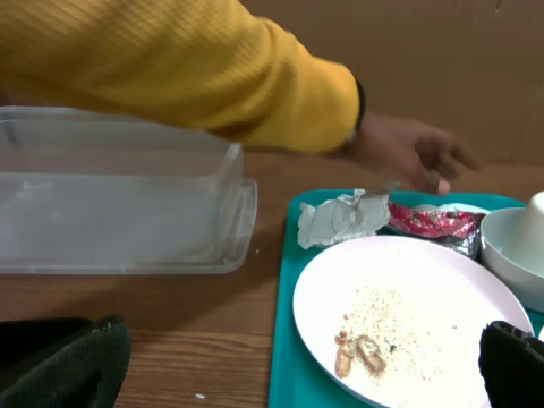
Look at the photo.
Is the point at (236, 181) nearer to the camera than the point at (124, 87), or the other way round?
point at (124, 87)
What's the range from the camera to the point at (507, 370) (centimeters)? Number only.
7.9
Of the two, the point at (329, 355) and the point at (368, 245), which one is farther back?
point at (368, 245)
